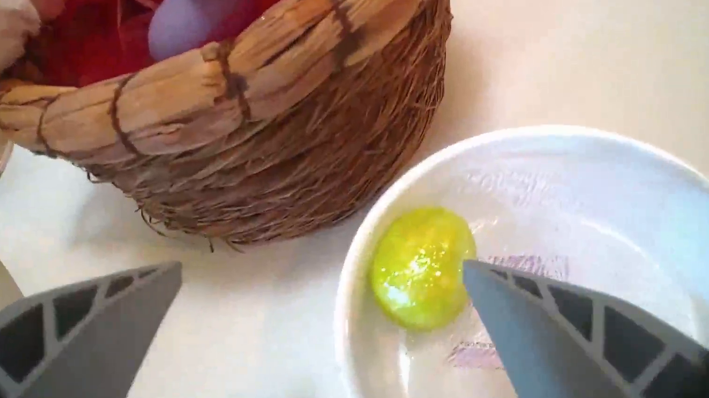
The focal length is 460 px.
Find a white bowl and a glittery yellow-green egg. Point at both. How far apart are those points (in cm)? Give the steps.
White bowl: pixel (573, 137), depth ~ 16.1 cm
Glittery yellow-green egg: pixel (423, 267), depth ~ 14.8 cm
Gap across the image ~ 7.3 cm
Depth gap = 16.1 - 14.8 = 1.3 cm
Distance = sqrt(gap across the image**2 + depth gap**2) = sqrt(7.3**2 + 1.3**2) = 7.4 cm
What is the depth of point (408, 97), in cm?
19.1
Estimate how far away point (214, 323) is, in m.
0.22
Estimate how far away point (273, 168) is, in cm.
17.9
